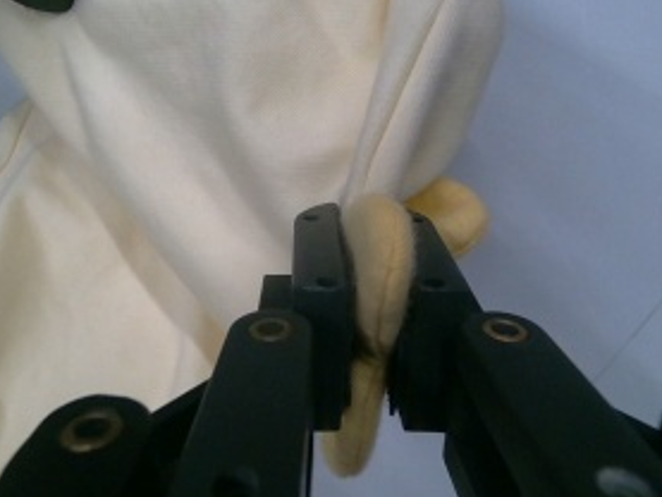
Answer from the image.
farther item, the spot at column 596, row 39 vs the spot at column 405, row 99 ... spot at column 596, row 39
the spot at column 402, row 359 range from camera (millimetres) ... 80
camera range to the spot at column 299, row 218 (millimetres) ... 103
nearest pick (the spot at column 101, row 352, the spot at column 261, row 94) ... spot at column 261, row 94
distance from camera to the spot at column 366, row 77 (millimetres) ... 112
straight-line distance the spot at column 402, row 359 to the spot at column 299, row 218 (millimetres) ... 37
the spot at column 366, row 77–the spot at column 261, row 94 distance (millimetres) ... 24
